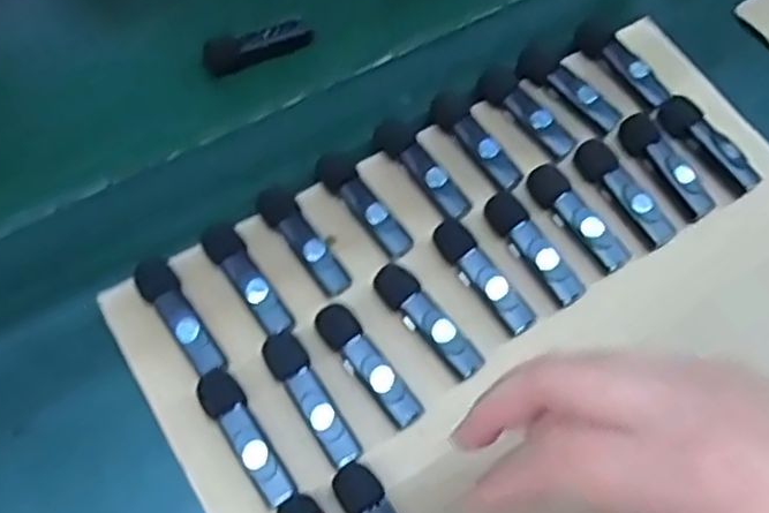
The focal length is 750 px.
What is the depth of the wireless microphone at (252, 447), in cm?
33.0
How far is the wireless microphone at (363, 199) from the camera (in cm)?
37.9
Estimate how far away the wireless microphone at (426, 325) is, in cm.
35.6
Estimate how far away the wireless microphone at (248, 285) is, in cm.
35.8
